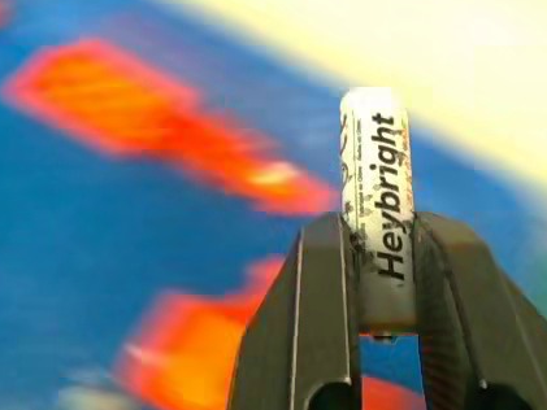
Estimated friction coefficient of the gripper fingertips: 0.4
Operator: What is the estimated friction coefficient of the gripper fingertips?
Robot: The estimated friction coefficient of the gripper fingertips is 0.4.
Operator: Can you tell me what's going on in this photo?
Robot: A gripper is holding a white cylindrical battery labelled Heybright above a blue surface with blurry orange shapes.
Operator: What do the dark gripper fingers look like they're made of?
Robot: Dark plastic or rubber
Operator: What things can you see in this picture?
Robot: Battery, gripper jaws, blurry orange objects, blue surface
Operator: Of the two, the point at column 296, row 344 and the battery located at column 376, row 201, which one is farther back?
Robot: battery located at column 376, row 201
Operator: Please report the distance between the lens and the point at column 324, row 361. Report lengths in centimeters. Just the number.
Robot: 6.1
